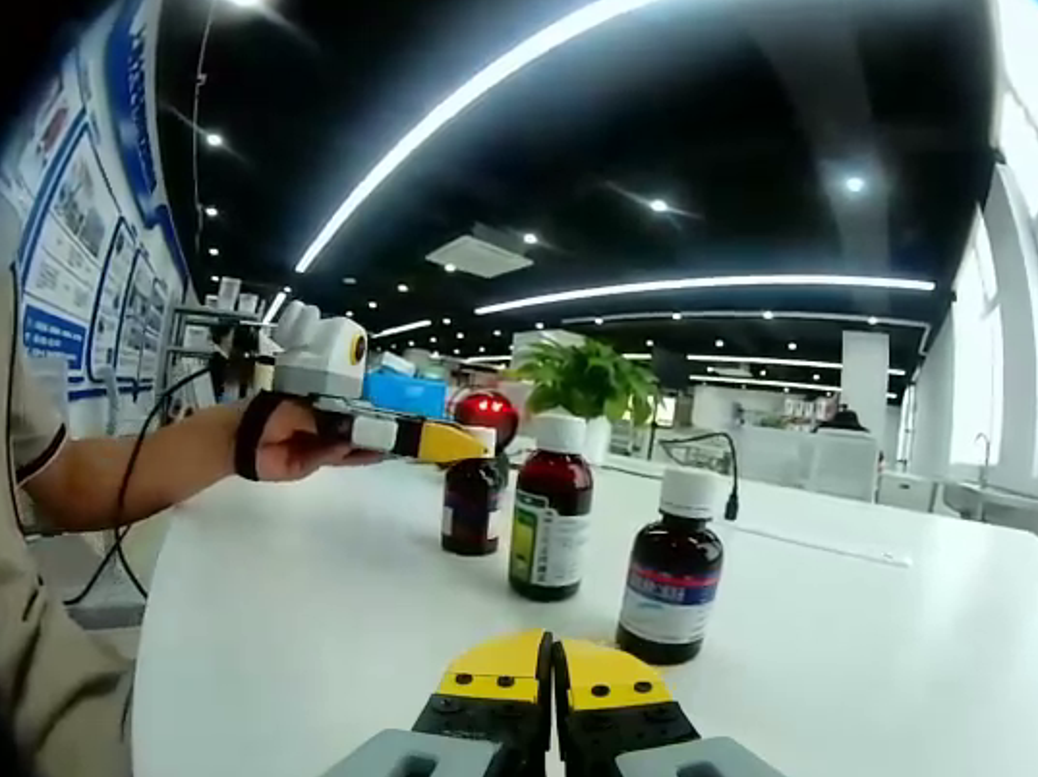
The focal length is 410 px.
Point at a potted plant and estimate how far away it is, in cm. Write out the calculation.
Pixel: (590, 379)
Endpoints: (538, 344), (623, 418)
Span in the image = sqrt((623 - 538)^2 + (418 - 344)^2) = 113 px
Physical span: about 28.3 cm
Depth = focal length * physical span / span in the image = 410 * 28.3 / 113 = 102.7 cm
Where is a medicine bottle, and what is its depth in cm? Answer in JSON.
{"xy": [675, 553], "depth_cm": 18.2}
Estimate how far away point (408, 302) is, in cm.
542.6
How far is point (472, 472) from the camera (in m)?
0.31
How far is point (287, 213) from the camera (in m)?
3.15
